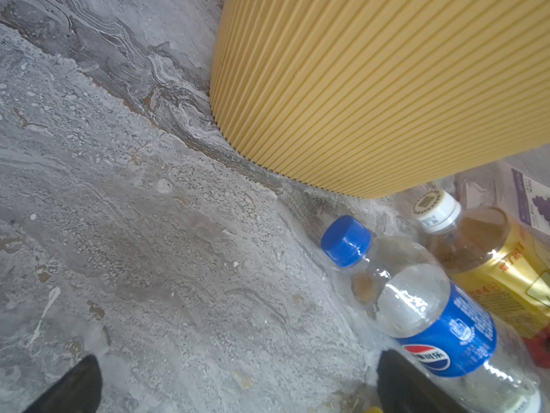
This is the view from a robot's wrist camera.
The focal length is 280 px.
Is the blue-cap bottle at column 423, row 305 left or right of the robot hand?

right

Along the approach direction, how far must the gripper still advance to reach the blue-cap bottle at column 423, row 305? (Unit: metres) Digits only.

0.067

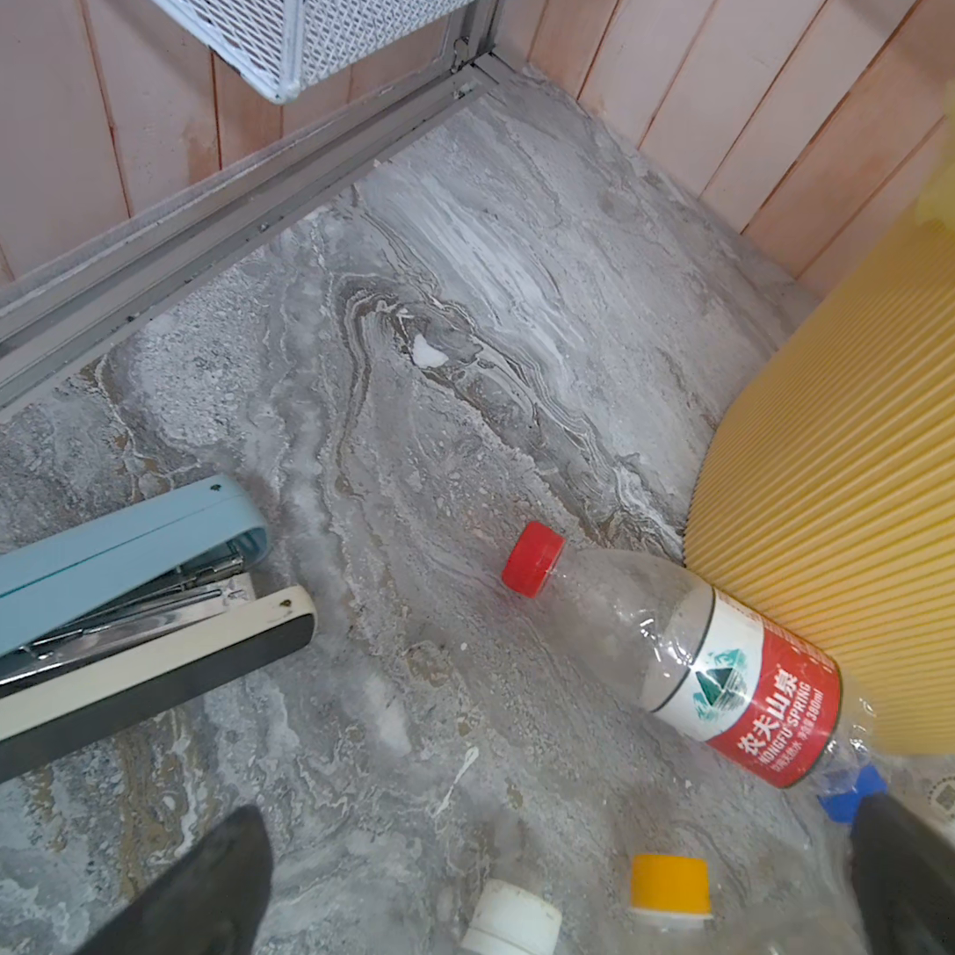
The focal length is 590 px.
Is the stapler at column 8, row 626 left or right of the robot hand?

left

Along the approach direction, how far must the gripper still advance to reach the stapler at column 8, row 626? (Unit: metres) Digits only.

0.089

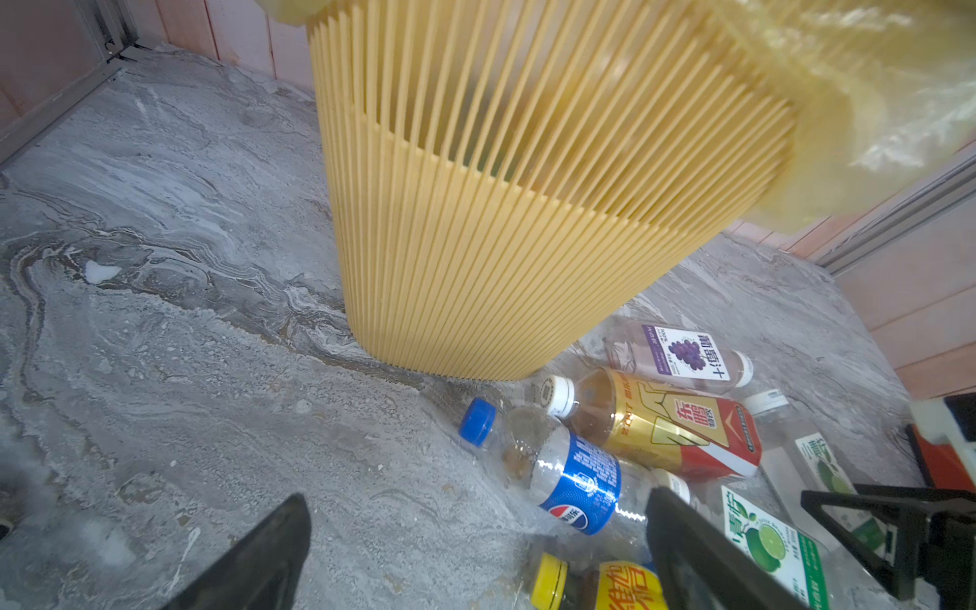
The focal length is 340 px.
Is the yellow lattice bin at column 528, row 211 left or right of the robot hand?

right

Along the approach direction, how far must the gripper still advance to reach the yellow lattice bin at column 528, row 211? (Unit: metres) Digits only.

0.080

